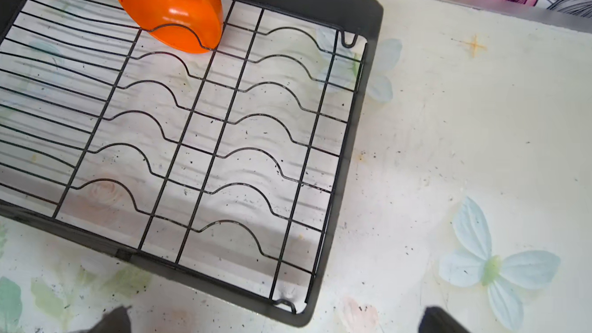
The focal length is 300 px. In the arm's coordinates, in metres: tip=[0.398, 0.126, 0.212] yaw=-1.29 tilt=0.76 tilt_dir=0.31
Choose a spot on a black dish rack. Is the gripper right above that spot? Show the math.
Black dish rack: pixel (174, 158)
Going straight down, the gripper lands at: (278, 276)
Offset right in the picture ≈ -0.105 m
Offset up in the picture ≈ 0.106 m
Picture right, in the arm's axes = (cos(yaw), sin(yaw)) = (cos(-1.29), sin(-1.29)) = (0.277, -0.961)
Picture up, in the arm's axes = (-sin(yaw), cos(yaw)) = (0.961, 0.277)
Move = offset right · picture right + offset up · picture up = -0.105 · (0.277, -0.961) + 0.106 · (0.961, 0.277) = (0.073, 0.130) m
New position = tip + move = (0.398, 0.126) + (0.073, 0.130) = (0.471, 0.256) m
Length of the move = √(0.073² + 0.130²) = 0.149 m
Lined up (within 0.02 m)? 0.149 ≥ 0.02, so no
